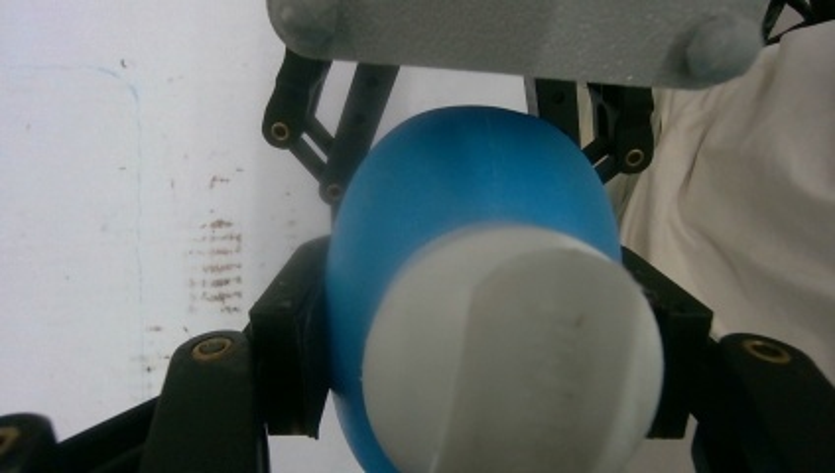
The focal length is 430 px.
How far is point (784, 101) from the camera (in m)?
0.362
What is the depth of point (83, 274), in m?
0.326
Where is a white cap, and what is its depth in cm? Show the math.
Pixel: (514, 363)
Edge pixels: (367, 348), (660, 348)
Size in pixels = 660 - 367 = 293 px
Physical size ≈ 4.1 cm
Distance from the camera = focal length · physical size / size in pixels = 430 · 4.1 / 293 = 6.0 cm
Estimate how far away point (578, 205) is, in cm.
7.8
